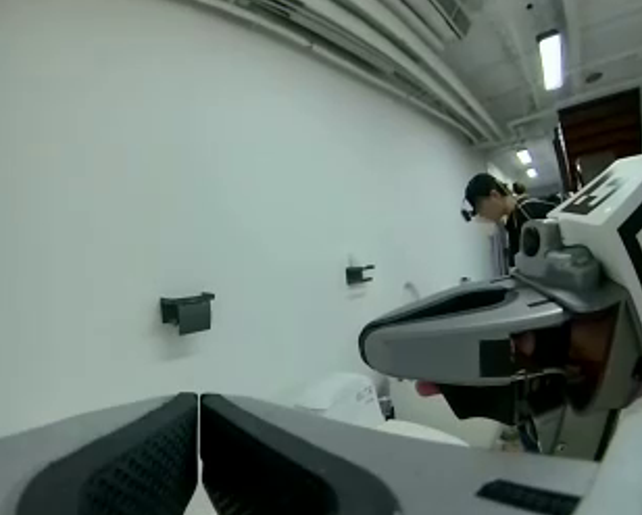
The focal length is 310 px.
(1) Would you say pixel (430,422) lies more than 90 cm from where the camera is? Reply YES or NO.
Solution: YES
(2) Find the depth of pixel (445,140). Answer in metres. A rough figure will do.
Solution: About 3.90 m from the camera.
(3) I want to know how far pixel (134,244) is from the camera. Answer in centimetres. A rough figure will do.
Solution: I'd say 95 cm.
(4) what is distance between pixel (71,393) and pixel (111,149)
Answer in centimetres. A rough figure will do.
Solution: My estimate is 87 cm.
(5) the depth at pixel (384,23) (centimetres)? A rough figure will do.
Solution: Somewhere near 181 cm.
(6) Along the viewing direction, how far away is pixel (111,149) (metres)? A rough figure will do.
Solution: 0.90 m or so.
